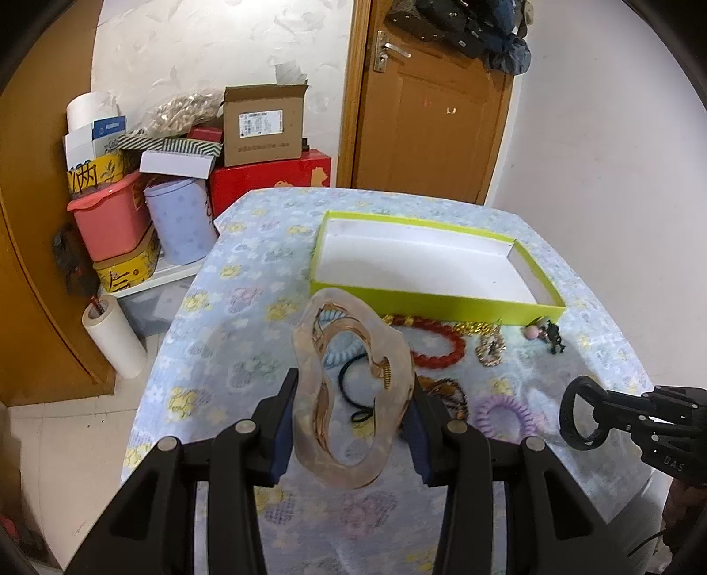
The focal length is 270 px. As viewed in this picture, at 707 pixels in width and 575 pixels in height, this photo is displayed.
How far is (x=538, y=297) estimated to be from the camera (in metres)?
0.283

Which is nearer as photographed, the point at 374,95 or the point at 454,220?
the point at 454,220

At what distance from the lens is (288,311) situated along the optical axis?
238mm

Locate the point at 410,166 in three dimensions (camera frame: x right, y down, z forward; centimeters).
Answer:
(26.4, -59.8, 105.9)

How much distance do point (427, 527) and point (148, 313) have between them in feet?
3.060

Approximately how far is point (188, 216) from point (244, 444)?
0.759 m

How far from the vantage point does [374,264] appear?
30.3 centimetres

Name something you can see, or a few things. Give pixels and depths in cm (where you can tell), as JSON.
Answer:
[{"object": "pink tub", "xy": [108, 217]}, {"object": "empty lime-green box", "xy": [438, 305], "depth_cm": 23.2}, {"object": "wooden door", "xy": [433, 115], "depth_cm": 92.0}, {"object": "lilac tin", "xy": [181, 221], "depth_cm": 62.9}]

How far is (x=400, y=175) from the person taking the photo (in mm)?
1074

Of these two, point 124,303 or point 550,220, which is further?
point 550,220

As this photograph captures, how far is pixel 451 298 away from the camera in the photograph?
0.741ft

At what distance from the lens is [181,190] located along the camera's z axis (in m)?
0.575

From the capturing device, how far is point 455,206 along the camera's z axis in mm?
493

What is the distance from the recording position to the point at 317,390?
0.332ft

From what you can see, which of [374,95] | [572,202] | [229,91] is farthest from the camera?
[572,202]

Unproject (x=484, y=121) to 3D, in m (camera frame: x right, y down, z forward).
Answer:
(0.672, -0.907, 1.014)

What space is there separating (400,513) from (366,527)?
0.070 ft

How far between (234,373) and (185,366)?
4.3cm
